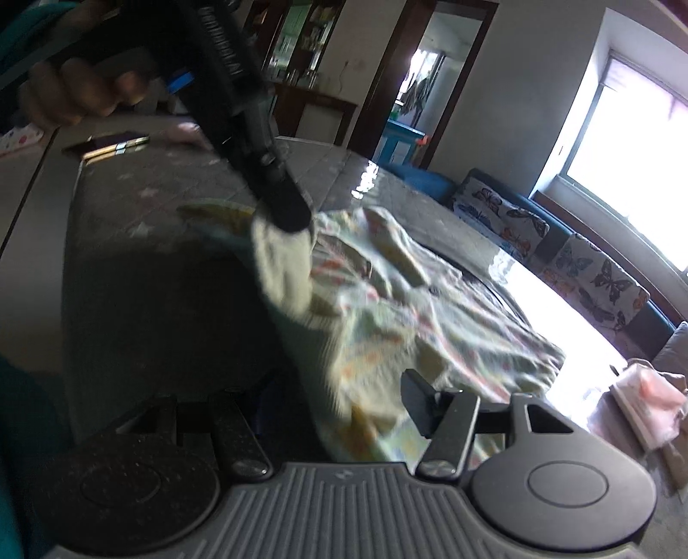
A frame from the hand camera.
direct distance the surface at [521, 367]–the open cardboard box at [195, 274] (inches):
not found
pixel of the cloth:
[387, 310]
